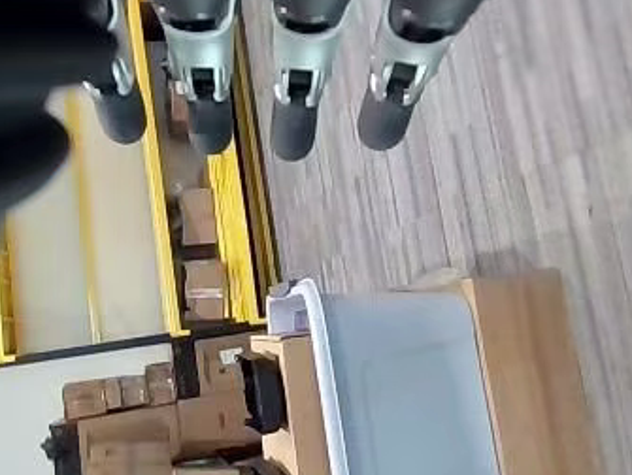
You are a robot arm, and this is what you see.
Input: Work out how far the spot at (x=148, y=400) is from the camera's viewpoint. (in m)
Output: 2.614 m
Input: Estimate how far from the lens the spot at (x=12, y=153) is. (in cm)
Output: 7.4 cm
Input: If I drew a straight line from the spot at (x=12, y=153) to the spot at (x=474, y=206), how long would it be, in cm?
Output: 129.1 cm
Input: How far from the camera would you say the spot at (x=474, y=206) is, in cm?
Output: 131.0 cm
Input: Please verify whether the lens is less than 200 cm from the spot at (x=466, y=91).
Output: yes
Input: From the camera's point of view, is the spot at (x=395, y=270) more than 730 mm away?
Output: yes
